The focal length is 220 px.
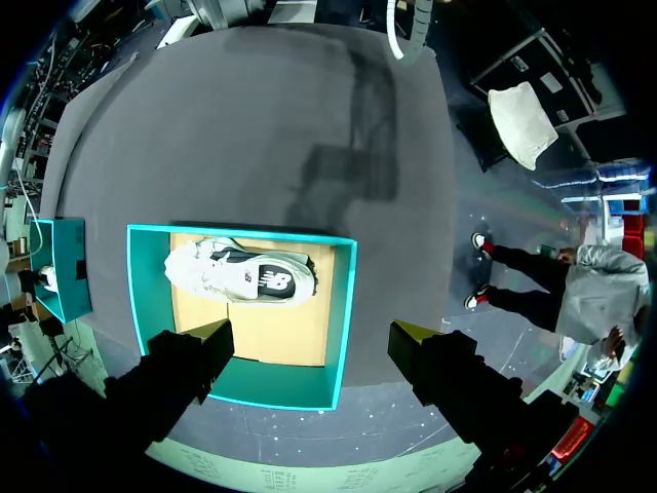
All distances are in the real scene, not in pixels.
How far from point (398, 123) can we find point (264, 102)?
0.999 feet

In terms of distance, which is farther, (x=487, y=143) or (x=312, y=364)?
(x=487, y=143)

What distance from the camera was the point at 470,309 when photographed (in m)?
1.243

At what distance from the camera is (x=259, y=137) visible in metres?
0.396

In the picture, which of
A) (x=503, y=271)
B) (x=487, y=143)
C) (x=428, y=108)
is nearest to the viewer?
(x=428, y=108)

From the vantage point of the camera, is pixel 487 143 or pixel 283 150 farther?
pixel 487 143

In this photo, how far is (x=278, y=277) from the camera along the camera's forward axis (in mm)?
368

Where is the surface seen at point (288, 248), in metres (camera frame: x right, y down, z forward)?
(-0.061, 0.005, 0.411)

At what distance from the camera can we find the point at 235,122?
1.277 feet

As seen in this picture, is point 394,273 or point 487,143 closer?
point 394,273

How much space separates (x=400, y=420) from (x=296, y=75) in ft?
7.012

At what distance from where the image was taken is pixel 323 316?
0.426 meters

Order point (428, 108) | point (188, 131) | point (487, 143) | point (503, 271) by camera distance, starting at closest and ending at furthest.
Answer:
point (188, 131) → point (428, 108) → point (487, 143) → point (503, 271)

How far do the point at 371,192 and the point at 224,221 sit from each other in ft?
0.985

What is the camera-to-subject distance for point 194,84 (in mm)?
368

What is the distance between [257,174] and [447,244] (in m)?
0.444

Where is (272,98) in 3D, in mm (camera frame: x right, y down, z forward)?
(-107, -325, 391)

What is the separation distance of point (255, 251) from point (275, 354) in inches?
8.95

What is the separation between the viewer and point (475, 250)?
3.974ft

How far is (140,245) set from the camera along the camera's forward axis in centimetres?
28.8

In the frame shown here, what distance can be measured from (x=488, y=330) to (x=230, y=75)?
7.013ft

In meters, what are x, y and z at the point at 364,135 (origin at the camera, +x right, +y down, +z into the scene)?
(0.093, -0.234, 0.413)

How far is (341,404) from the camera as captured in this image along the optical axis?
1200 millimetres
